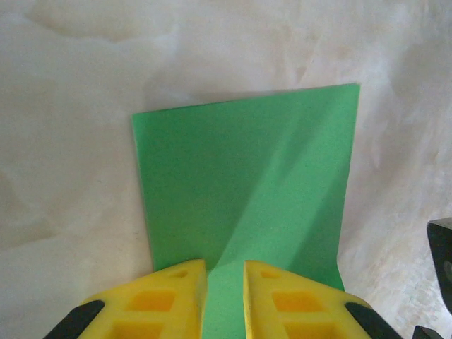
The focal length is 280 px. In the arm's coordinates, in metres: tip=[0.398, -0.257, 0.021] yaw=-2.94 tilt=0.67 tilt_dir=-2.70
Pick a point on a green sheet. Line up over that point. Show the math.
Green sheet: pixel (244, 176)
Spot straight below the gripper: (216, 267)
Error right in the picture: about 0.011 m
Error up in the picture: about 0.032 m
Picture right, in the arm's axes = (cos(yaw), sin(yaw)) = (cos(-2.94), sin(-2.94)) = (-0.980, -0.200)
Picture up, in the arm's axes = (-sin(yaw), cos(yaw)) = (0.200, -0.980)
Move = error right * picture right + error up * picture up = 0.011 * (-0.980, -0.200) + 0.032 * (0.200, -0.980) = (-0.004, -0.034) m
Target = tip + move = (0.398, -0.257) + (-0.004, -0.034) = (0.394, -0.291) m
Length of the move = sqrt((-0.004)^2 + (-0.034)^2) = 0.034 m
Lined up to begin with (within 0.02 m)? 0.034 >= 0.02, so no
